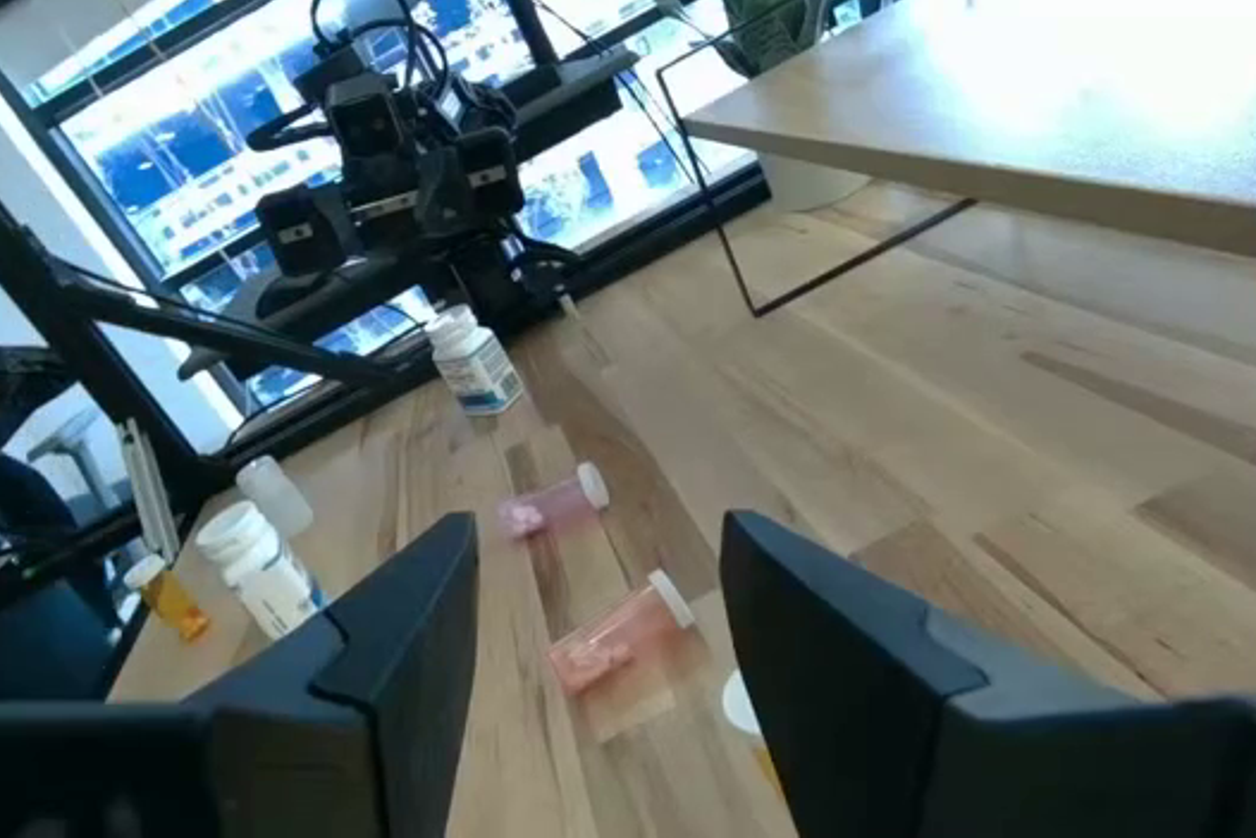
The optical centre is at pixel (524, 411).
Input: What are the camera-frame x, y, z coordinates of the small white bottle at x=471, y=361, in inches? The axes are x forward, y left, z up.
Output: 23.4, 2.1, 1.5
